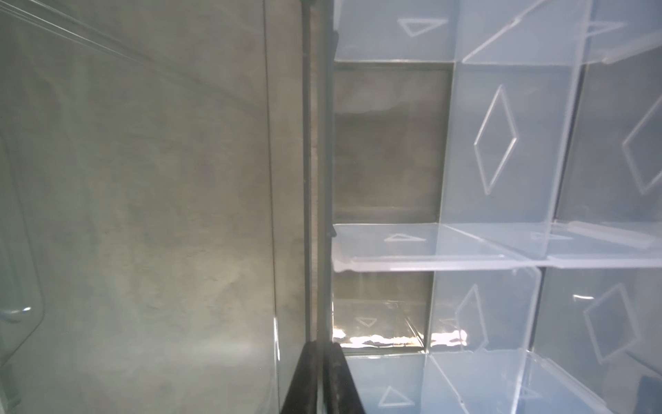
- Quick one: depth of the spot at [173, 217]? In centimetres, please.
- 12.1 centimetres.
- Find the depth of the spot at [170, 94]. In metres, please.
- 0.110 metres.
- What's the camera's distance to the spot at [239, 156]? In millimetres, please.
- 117 millimetres.
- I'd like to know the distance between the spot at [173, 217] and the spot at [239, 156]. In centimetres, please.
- 4.6 centimetres.
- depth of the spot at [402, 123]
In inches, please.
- 4.6 inches.
